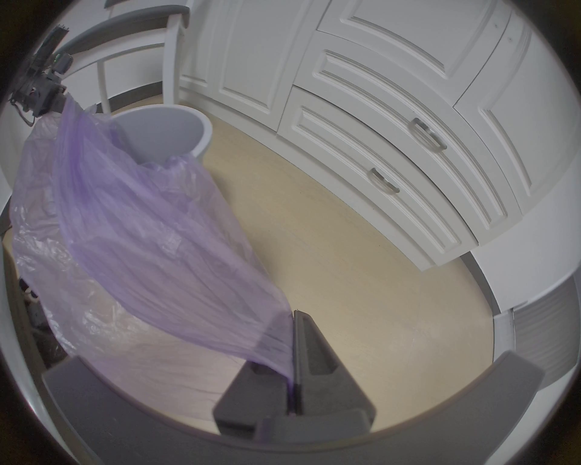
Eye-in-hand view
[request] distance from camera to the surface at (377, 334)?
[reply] 13.4 in
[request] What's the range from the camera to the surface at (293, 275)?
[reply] 14.0 in
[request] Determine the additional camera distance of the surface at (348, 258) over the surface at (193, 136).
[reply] 9.5 in
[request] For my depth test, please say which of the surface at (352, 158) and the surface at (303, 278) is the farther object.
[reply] the surface at (352, 158)
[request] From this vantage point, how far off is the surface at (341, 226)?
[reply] 19.4 in
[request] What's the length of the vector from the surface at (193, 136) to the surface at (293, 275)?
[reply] 13.1 in
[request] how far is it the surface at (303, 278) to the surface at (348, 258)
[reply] 6.3 in
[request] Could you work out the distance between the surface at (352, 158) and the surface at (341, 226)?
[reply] 8.5 in
